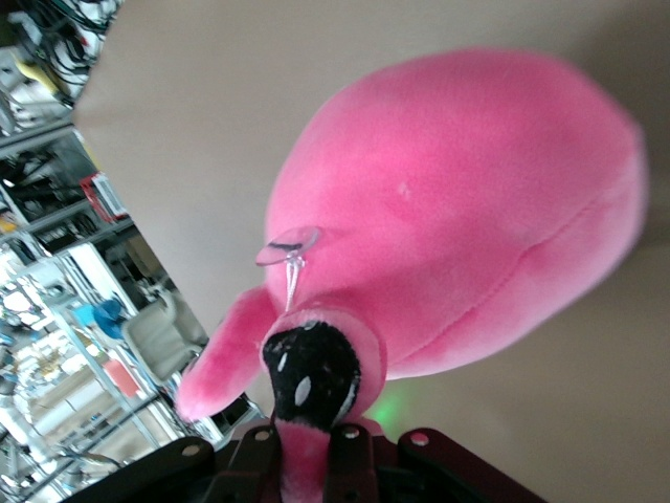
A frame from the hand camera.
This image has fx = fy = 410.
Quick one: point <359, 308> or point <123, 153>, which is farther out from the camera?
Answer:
point <123, 153>
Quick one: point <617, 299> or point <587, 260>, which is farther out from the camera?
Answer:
point <617, 299>
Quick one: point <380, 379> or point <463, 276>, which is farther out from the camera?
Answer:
point <463, 276>
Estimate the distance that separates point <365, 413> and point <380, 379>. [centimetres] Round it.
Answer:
88 cm
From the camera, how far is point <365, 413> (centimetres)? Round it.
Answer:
93 cm
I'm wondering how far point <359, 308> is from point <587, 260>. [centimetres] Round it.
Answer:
11 cm
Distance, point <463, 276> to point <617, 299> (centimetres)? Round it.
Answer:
36 cm
